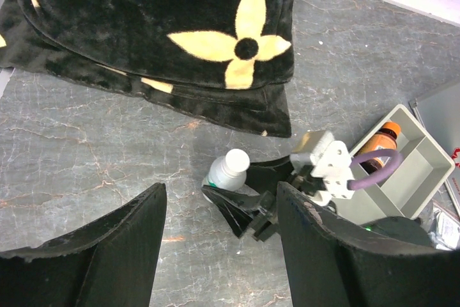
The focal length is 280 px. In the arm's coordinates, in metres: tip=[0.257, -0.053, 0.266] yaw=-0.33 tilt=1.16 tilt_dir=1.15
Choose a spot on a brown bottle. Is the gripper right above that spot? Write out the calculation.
Brown bottle: at (382, 141)
Where the gripper would land: (186, 215)
Offset right in the picture ~ 0.301 m
Offset up in the picture ~ 0.113 m
Picture right, in the arm's axes = (cos(yaw), sin(yaw)) = (cos(-0.33), sin(-0.33)) = (0.946, -0.324)
Picture up, in the arm's axes = (-sin(yaw), cos(yaw)) = (0.324, 0.946)
Move = offset right * picture right + offset up * picture up = 0.301 * (0.946, -0.324) + 0.113 * (0.324, 0.946) = (0.321, 0.009) m
New position = tip + move = (0.257, -0.053) + (0.321, 0.009) = (0.578, -0.044) m
Distance to move = sqrt(0.321**2 + 0.009**2) = 0.321 m
Lined up (within 0.02 m)? 0.321 >= 0.02, so no
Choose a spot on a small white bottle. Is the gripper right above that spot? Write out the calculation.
Small white bottle: at (226, 177)
Where the gripper would land: (186, 215)
Offset right in the picture ~ 0.039 m
Offset up in the picture ~ 0.039 m
Picture right, in the arm's axes = (cos(yaw), sin(yaw)) = (cos(-0.33), sin(-0.33)) = (0.946, -0.324)
Picture up, in the arm's axes = (-sin(yaw), cos(yaw)) = (0.324, 0.946)
Move = offset right * picture right + offset up * picture up = 0.039 * (0.946, -0.324) + 0.039 * (0.324, 0.946) = (0.050, 0.024) m
New position = tip + move = (0.257, -0.053) + (0.050, 0.024) = (0.307, -0.029) m
Distance to move = sqrt(0.050**2 + 0.024**2) = 0.055 m
Lined up (within 0.02 m)? 0.055 >= 0.02, so no
